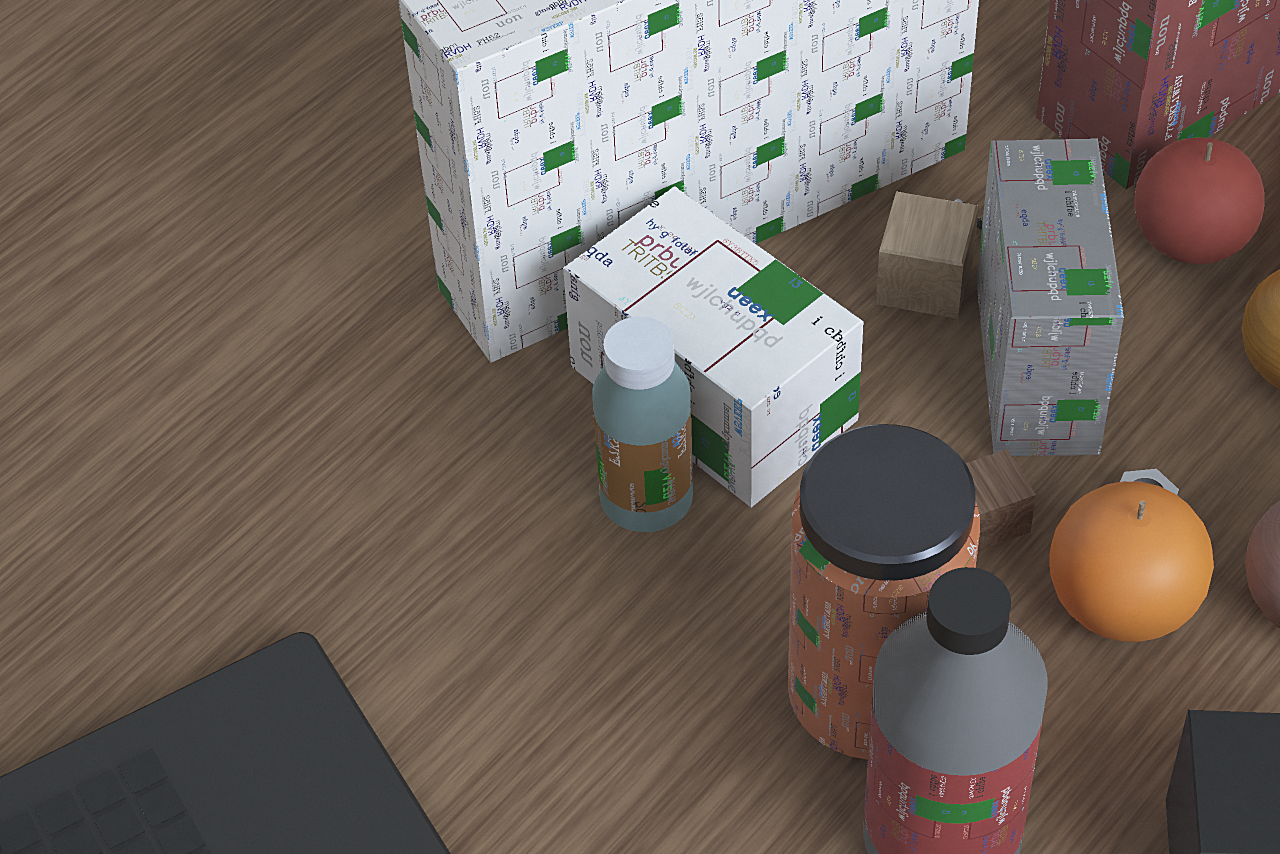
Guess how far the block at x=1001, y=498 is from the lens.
1153 mm

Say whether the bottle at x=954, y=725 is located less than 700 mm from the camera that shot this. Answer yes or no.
no

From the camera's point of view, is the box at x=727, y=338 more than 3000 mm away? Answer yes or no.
no

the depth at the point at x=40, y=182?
1332 mm

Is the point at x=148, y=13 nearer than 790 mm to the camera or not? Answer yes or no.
no

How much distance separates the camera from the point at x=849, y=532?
999 mm

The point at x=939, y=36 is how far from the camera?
1249 mm

